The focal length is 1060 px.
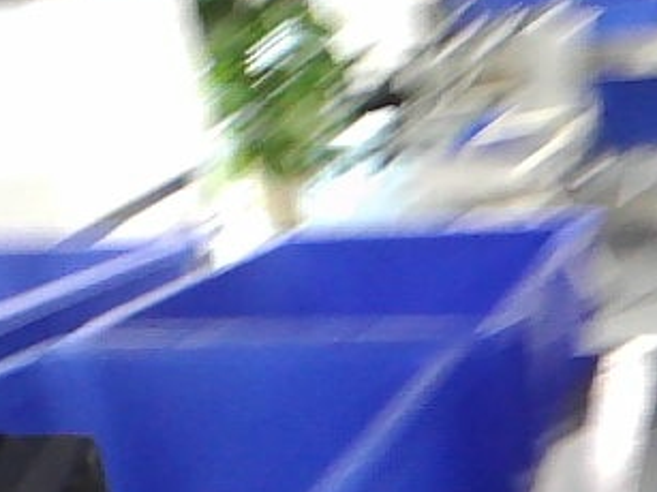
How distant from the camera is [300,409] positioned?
0.746m

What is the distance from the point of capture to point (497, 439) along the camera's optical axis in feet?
2.396

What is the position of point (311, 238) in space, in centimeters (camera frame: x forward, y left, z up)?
(106.8, 1.7, 0.7)

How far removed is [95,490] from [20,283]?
3.773ft

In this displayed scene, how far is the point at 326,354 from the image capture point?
72.5cm

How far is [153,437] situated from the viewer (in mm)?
794

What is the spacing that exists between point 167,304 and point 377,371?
9.77 inches

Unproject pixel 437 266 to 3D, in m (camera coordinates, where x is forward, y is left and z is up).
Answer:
(1.026, -0.106, -0.020)

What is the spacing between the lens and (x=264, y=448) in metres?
0.766

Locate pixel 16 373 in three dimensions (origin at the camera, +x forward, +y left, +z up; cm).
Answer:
(76.3, 21.4, -8.8)

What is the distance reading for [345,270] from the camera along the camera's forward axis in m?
1.063

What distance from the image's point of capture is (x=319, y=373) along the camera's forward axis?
28.77 inches

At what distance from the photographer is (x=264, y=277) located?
1.040 meters

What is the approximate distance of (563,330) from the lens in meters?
0.890
